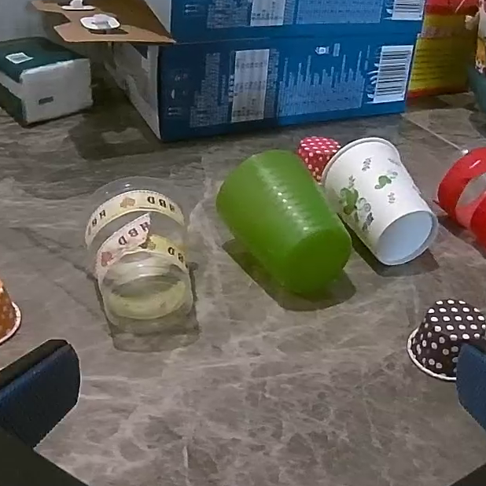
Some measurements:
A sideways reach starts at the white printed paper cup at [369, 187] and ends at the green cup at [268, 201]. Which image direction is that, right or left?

Left

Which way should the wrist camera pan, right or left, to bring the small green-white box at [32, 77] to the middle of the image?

Left

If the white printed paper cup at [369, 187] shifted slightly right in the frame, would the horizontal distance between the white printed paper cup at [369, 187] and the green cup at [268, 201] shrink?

No

